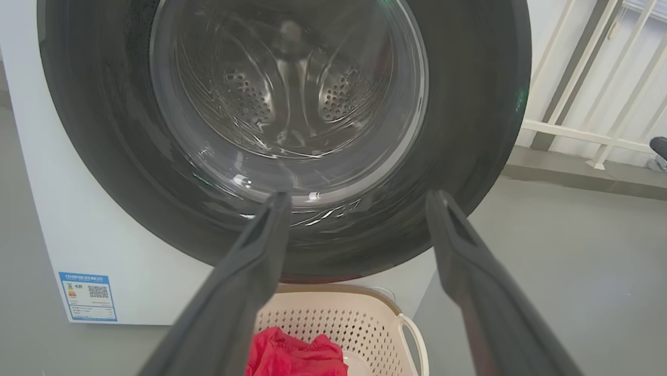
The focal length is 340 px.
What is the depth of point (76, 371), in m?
0.51
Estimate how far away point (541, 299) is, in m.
0.91
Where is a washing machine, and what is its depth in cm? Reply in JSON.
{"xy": [260, 47], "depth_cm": 42.5}
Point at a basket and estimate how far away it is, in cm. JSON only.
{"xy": [340, 311], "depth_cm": 60.5}
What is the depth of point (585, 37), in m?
1.61
